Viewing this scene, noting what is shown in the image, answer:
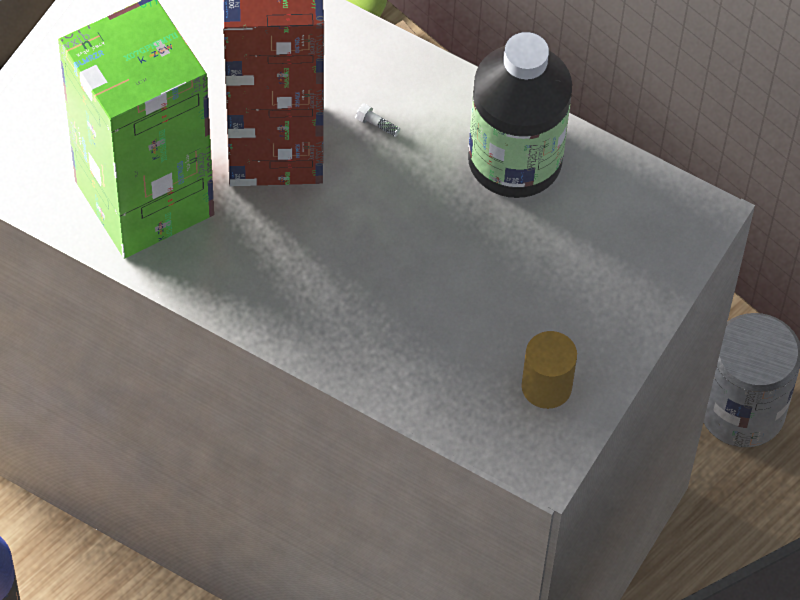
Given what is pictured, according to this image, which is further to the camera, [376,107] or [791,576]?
[376,107]

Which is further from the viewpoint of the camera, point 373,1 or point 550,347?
point 373,1

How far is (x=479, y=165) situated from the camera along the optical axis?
2277 mm

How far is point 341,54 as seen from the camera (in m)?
2.346

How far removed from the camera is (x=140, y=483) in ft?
8.291

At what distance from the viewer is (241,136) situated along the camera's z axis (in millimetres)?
2230

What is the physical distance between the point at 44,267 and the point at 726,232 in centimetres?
48.9

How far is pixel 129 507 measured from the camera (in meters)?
2.581

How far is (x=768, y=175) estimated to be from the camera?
3050 millimetres

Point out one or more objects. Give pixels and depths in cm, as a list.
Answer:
- box (274, 91): 218.2 cm

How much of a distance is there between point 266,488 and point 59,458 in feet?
0.826

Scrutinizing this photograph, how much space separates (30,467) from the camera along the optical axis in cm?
263.0

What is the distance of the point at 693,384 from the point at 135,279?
0.458 m

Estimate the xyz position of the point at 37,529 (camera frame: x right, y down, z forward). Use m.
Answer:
(-0.302, 0.191, 2.661)

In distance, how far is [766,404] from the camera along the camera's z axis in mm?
2643

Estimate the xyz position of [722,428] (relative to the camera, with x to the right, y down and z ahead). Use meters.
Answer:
(0.272, 0.108, 2.694)

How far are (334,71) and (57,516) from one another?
53.4 centimetres

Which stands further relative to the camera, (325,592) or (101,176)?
(325,592)
